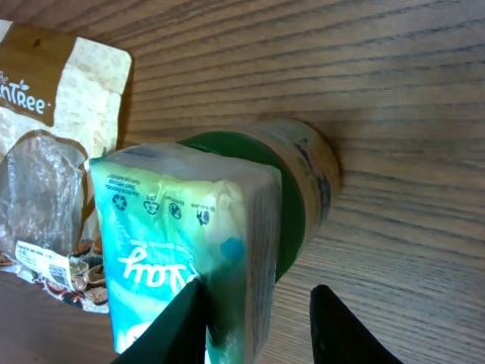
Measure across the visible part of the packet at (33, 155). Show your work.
Real size ~ 18.4 cm
Edges: (14, 258), (57, 32)
Size in the image = sqrt((57 - 14)**2 + (258 - 32)**2) = 230 px
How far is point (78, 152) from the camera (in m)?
0.241
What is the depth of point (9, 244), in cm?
26.5
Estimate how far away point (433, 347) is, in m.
0.179
